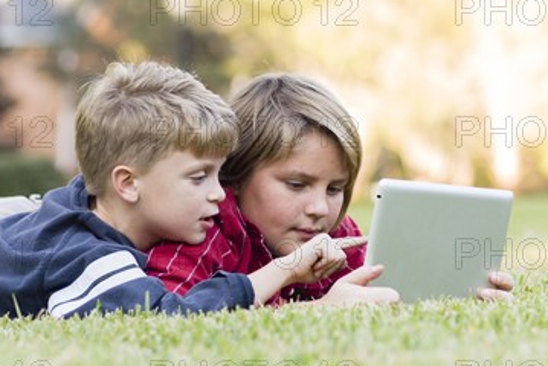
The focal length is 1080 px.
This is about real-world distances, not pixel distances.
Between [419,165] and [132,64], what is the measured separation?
998 inches

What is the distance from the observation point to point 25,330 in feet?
11.2

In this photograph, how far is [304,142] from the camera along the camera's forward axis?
4450 millimetres

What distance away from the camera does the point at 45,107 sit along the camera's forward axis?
135 ft

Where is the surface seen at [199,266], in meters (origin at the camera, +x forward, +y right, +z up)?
(4.29, -0.30, -0.33)

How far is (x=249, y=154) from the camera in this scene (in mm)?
4522

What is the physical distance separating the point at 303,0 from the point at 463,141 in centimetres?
580

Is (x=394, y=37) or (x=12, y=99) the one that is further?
(x=12, y=99)

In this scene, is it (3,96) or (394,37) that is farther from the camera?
(3,96)

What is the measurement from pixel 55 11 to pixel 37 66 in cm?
176

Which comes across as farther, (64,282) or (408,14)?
(408,14)

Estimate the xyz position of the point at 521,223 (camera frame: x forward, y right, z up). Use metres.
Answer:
(11.97, 2.75, -0.45)

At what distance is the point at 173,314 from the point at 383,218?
0.96m

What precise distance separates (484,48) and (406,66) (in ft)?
7.09

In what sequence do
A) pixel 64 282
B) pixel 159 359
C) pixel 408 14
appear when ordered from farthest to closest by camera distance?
pixel 408 14 > pixel 64 282 > pixel 159 359

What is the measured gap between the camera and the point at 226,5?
30920mm

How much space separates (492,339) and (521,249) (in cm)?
560

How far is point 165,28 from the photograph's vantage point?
3173 centimetres

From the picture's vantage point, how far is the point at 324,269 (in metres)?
4.06

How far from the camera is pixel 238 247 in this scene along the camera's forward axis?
455cm

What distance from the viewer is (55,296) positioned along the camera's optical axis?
12.8 feet

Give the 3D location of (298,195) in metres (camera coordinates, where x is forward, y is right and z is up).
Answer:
(4.49, 0.10, -0.05)

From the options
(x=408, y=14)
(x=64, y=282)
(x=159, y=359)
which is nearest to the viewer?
(x=159, y=359)
